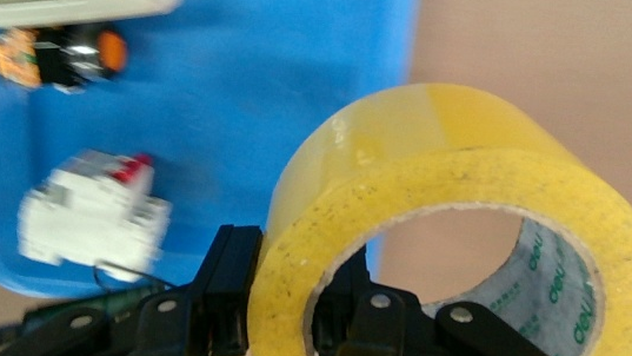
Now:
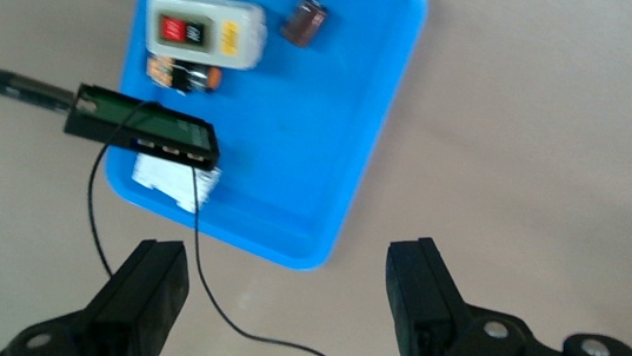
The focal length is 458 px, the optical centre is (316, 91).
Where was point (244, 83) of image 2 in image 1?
[166, 50]
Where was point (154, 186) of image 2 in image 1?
[62, 258]
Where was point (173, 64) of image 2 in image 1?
[33, 42]
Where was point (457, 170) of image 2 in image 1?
[531, 95]
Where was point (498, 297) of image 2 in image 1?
hidden
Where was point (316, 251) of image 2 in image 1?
hidden
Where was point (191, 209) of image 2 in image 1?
[133, 276]
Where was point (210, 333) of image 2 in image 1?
out of view
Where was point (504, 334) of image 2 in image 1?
on the gripper
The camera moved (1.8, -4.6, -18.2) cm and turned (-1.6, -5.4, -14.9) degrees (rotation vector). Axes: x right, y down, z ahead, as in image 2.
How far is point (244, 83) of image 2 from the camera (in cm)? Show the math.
In image 1: (166, 50)
Lens distortion: small
Corrected for the turn = (166, 50) rotated by (1.6, 5.4, 14.9) degrees = (228, 7)
Parallax in y = 7 − 83 = -76 px
Pixels from centre = 7 − 91 = -84 px
Depth = (focal length × move down − pixels from centre × move ahead) ÷ parallax = (458 × (-4.6) − (-84) × (-18.2)) ÷ (-76) = (-2106.8 − 1528.8) ÷ (-76) = -3635.6 ÷ (-76) = 47.8 cm
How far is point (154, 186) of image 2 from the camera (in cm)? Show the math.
In image 1: (62, 258)
Lens distortion: small
Corrected for the turn = (62, 258) rotated by (1.6, 5.4, 14.9) degrees = (87, 175)
Parallax in x = 87 − 154 = -67 px
Pixels from centre = 87 − 316 = -229 px
Depth = (focal length × move right − pixels from centre × move ahead) ÷ parallax = (458 × 1.8 − (-229) × (-18.2)) ÷ (-67) = (824.4 − 4167.8) ÷ (-67) = -3343.4 ÷ (-67) = 49.9 cm
